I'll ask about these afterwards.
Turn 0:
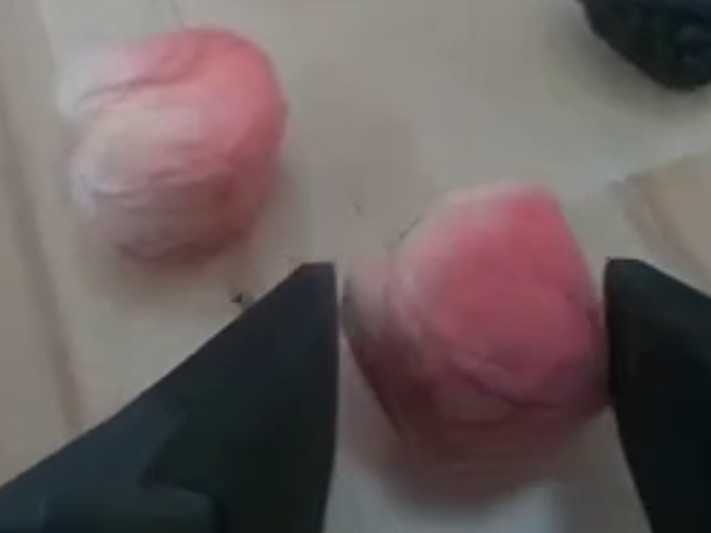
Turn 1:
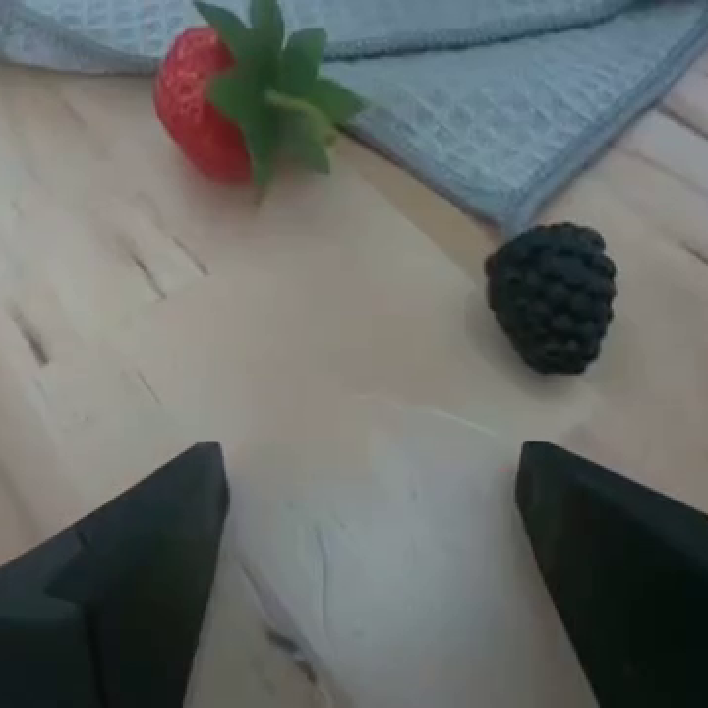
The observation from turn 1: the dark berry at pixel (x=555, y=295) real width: 0.021 metres
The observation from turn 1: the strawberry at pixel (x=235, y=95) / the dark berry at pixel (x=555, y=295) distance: 0.072 metres
